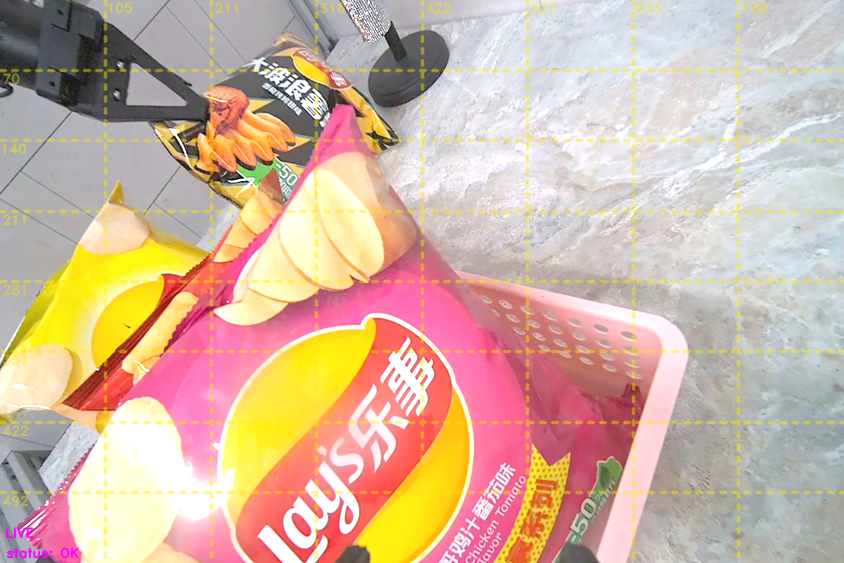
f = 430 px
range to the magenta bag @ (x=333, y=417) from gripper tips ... 8.1 centimeters
